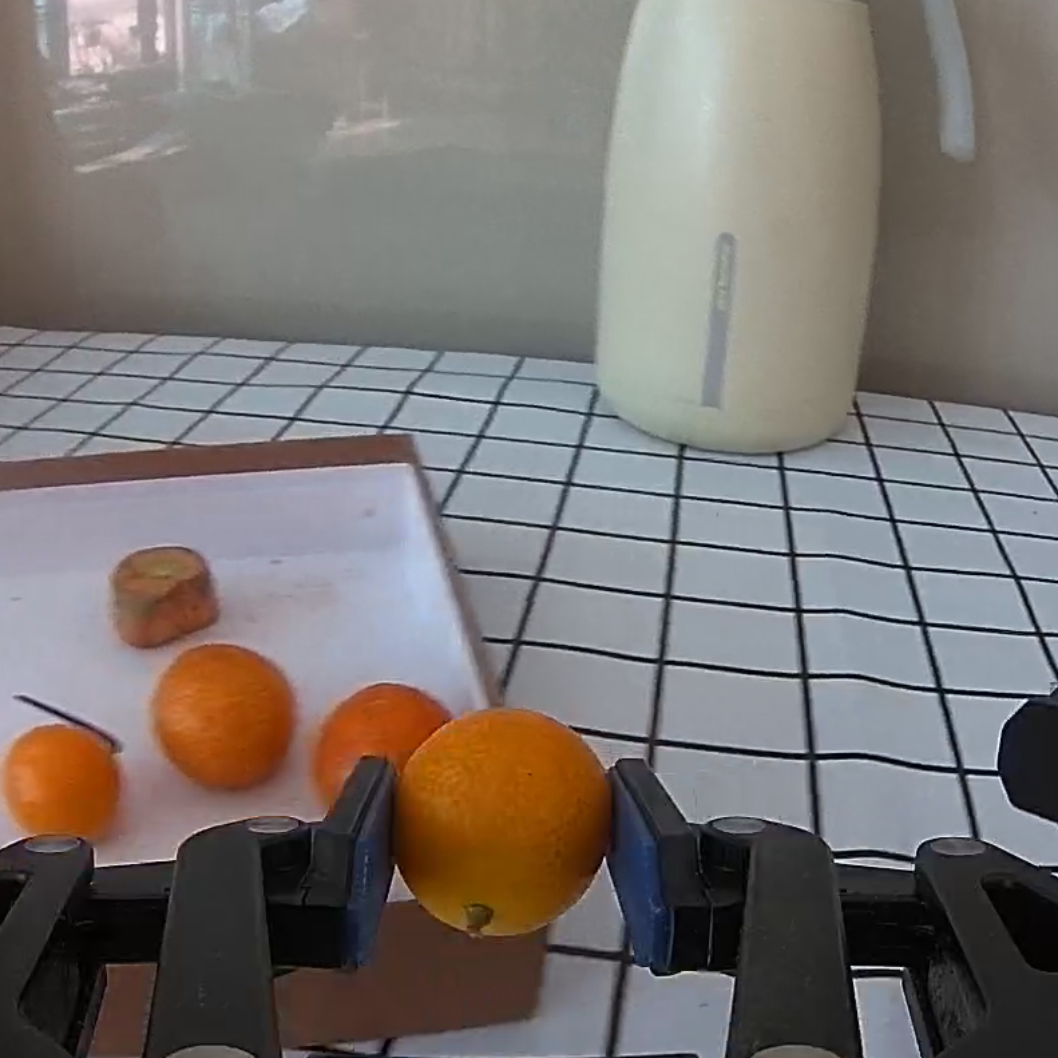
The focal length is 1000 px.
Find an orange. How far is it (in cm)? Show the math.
Pixel: (500, 803)
Opposite edges: (502, 709), (502, 934)
Span in pixels = 934 - 709 = 225 px
Real span: about 3.2 cm
Distance = focal length * real span / span in pixels = 1000 * 3.2 / 225 = 14.2 cm
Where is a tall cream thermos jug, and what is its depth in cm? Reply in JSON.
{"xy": [745, 139], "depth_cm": 38.4}
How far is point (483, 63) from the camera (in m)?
0.517
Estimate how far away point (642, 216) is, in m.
0.419
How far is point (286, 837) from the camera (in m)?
0.102
